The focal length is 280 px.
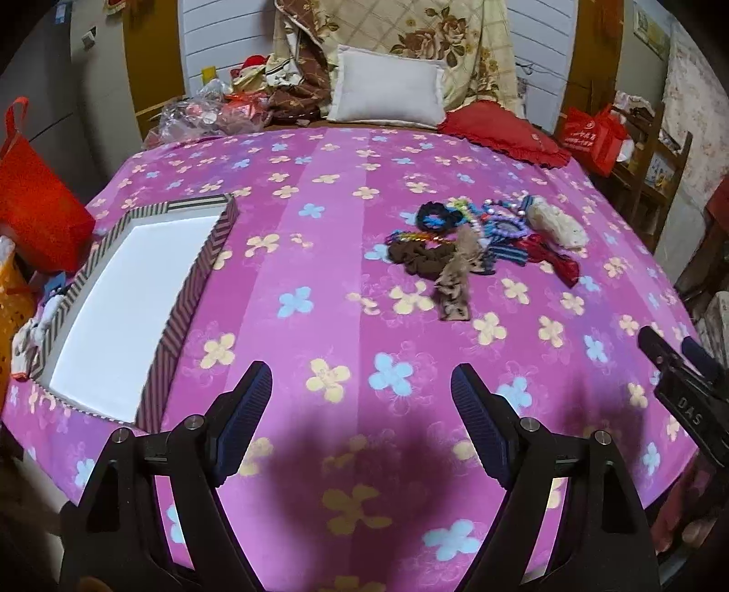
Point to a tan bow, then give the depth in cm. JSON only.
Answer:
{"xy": [456, 283], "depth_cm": 25.8}

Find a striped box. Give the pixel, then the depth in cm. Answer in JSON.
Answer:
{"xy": [192, 283], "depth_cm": 25.3}

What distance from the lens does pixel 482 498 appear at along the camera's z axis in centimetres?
15.8

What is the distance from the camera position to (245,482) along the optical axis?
6.46 inches

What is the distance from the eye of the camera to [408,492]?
16.6cm

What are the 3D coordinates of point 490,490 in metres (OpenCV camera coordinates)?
(0.100, 0.148, 0.161)

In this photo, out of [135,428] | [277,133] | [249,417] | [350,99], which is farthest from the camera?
[350,99]

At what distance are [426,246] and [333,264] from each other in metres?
0.119

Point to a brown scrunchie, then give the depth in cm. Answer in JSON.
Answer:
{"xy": [419, 260], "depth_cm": 29.8}

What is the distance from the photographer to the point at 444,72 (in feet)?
2.654

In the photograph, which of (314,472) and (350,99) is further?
(350,99)

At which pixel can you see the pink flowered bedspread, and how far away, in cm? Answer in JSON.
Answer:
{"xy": [328, 228], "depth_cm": 35.5}

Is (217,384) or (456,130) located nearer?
(217,384)

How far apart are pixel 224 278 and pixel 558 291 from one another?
16.30 inches

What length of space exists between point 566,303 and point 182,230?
0.543m

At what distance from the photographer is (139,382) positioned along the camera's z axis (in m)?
0.202

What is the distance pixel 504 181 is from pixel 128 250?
0.705m

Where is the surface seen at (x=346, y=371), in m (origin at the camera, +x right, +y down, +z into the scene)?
(-0.011, 0.062, 0.230)

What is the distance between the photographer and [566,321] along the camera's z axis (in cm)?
26.7

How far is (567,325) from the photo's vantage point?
0.264m

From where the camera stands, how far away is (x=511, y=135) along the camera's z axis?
61.1cm
